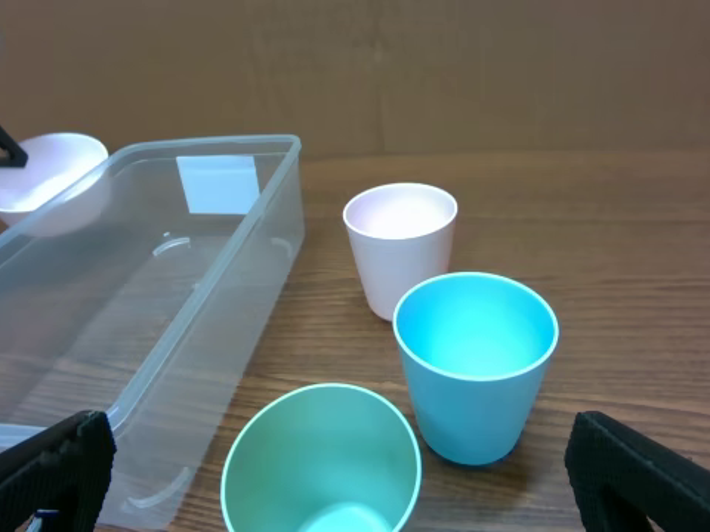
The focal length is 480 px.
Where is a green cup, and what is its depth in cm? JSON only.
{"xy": [323, 473], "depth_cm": 23.0}
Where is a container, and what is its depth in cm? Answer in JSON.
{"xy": [105, 316], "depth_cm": 41.2}
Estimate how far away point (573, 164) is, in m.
0.534
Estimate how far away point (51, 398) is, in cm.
34.2
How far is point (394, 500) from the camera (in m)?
0.223
